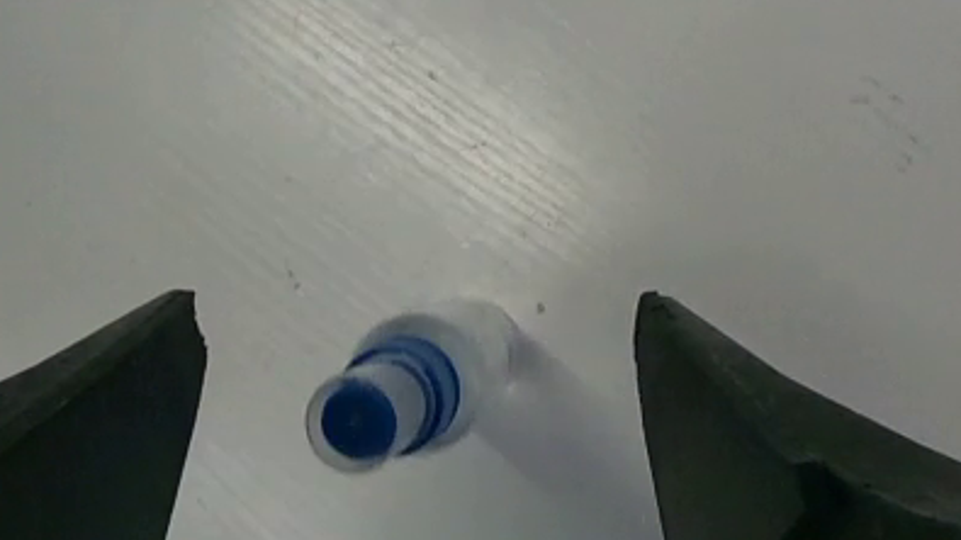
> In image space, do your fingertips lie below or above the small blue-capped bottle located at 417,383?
above
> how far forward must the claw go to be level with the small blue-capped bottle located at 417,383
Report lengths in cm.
0.5 cm
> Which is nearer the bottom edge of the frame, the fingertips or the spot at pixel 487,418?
the spot at pixel 487,418
